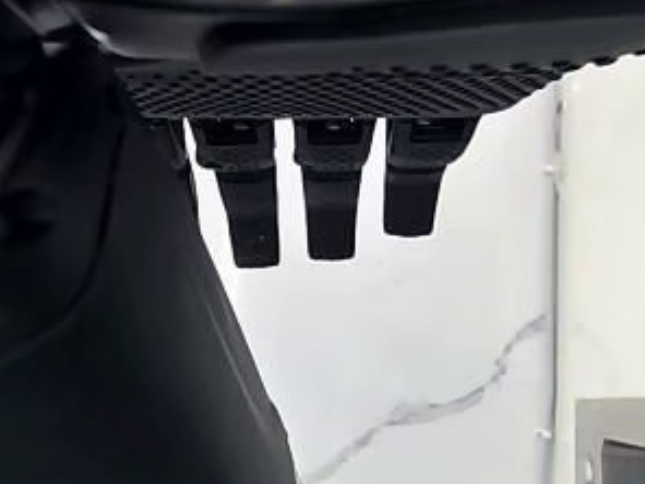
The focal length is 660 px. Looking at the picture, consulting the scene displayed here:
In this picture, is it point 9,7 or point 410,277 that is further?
point 410,277

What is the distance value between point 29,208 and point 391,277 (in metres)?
0.410

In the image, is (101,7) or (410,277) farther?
(410,277)

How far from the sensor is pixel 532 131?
0.462 m

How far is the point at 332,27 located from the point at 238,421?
0.041 metres

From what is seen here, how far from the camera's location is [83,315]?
5.3cm

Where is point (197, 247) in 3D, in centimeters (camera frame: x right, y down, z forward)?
(-1.3, 0.1, 6.7)

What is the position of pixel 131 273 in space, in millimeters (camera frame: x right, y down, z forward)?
(-16, 3, 56)

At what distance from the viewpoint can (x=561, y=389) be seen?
17.18 inches

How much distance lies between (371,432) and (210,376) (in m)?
0.392

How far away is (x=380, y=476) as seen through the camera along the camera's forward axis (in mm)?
435

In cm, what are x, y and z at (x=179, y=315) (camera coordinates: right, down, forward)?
(-1.3, 0.7, 6.1)

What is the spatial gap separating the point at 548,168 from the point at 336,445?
0.773 feet

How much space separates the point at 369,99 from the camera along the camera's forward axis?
0.278 feet

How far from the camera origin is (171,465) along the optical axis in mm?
62

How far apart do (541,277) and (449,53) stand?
40.7cm

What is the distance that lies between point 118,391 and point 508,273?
41.8 cm

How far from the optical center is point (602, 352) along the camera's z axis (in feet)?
1.411

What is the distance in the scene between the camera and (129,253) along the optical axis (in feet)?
0.183

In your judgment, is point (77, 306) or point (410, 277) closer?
point (77, 306)

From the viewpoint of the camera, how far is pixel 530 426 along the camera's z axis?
0.434 meters
